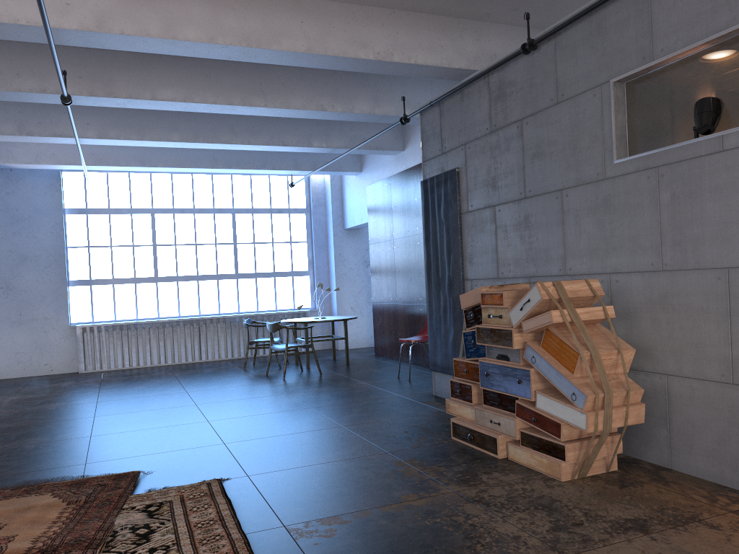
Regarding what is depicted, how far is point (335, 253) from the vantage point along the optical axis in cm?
1321

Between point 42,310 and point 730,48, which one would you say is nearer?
point 730,48

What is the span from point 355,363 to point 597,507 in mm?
7459

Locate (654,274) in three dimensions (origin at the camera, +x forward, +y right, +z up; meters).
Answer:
(4.33, 1.75, 0.11)

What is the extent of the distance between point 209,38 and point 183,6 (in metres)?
0.32

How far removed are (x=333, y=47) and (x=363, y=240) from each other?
7.66 metres

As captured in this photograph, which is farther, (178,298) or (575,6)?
(178,298)

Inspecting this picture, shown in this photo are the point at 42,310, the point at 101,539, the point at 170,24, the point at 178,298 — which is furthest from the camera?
the point at 178,298

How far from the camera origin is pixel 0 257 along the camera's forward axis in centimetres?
1117

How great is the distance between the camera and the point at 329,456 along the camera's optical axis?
5.03m

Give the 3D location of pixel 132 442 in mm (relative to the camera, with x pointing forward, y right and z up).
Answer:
(5857, -2421, -1390)

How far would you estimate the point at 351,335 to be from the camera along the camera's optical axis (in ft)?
43.8

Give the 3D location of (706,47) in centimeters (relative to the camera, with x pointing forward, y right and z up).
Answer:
(399, 193, 152)

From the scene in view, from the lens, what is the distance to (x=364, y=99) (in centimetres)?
798

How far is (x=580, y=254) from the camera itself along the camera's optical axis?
5.01m

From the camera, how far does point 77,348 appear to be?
1143 cm

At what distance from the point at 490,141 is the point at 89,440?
4.75m

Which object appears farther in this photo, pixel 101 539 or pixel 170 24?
pixel 170 24

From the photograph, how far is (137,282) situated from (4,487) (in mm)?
8050

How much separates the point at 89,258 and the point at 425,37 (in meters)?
8.36

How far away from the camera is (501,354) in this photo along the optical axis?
191 inches

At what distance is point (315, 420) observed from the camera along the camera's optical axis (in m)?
6.43

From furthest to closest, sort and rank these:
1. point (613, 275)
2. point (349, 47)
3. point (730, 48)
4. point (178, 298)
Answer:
point (178, 298), point (349, 47), point (613, 275), point (730, 48)
